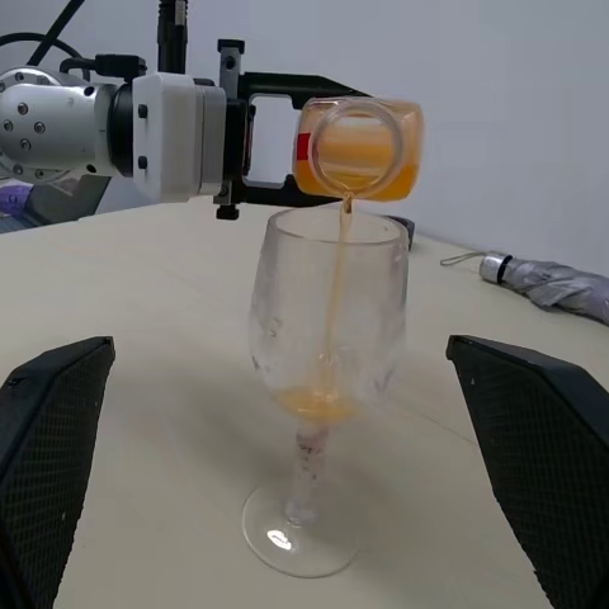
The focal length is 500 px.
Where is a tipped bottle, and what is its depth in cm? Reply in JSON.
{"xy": [359, 150], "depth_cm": 20.0}
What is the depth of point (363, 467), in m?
0.326
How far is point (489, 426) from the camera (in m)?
0.088
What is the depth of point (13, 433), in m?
0.064
